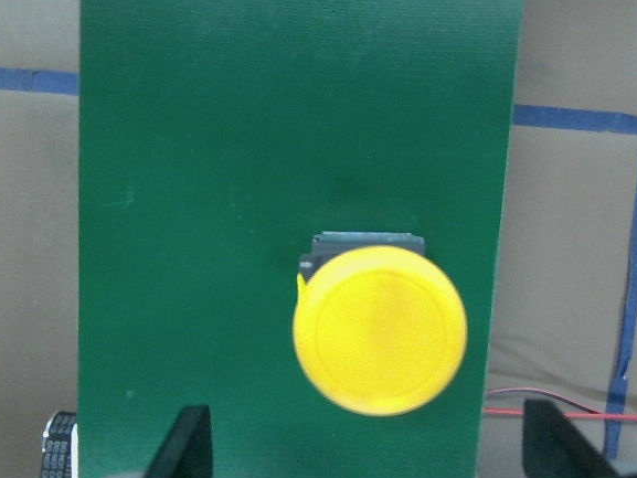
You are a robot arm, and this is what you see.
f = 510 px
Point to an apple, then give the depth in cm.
Not found
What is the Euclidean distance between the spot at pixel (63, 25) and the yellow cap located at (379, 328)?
21.0 centimetres
